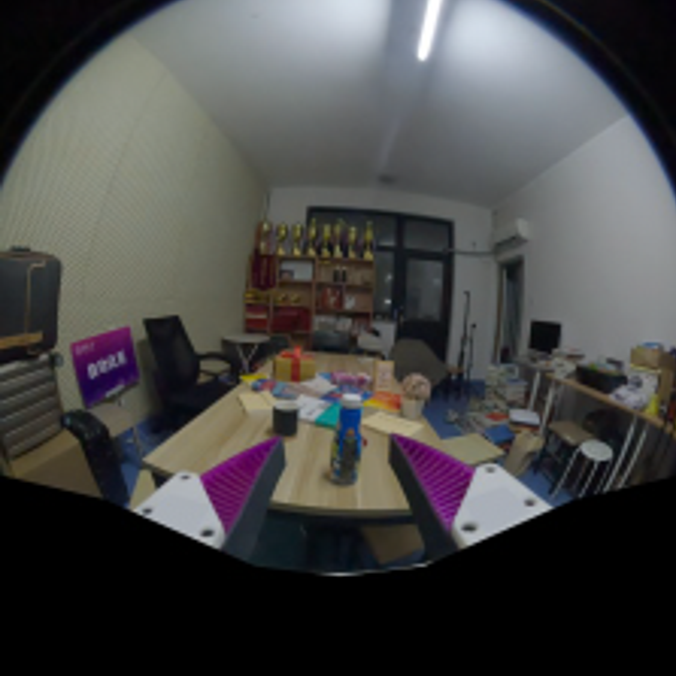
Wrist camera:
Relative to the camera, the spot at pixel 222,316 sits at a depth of 315 centimetres.
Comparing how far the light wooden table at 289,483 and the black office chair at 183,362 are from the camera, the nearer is the light wooden table.
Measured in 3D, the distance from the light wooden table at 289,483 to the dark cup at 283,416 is 23 centimetres.
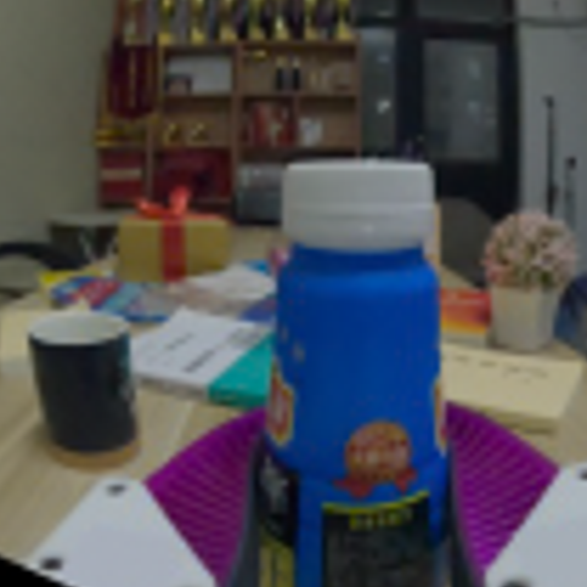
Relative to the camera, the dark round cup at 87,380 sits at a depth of 32 centimetres.
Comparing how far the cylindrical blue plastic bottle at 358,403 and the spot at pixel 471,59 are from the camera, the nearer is the cylindrical blue plastic bottle at 358,403.
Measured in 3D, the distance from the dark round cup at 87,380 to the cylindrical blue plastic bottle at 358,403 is 28 centimetres.
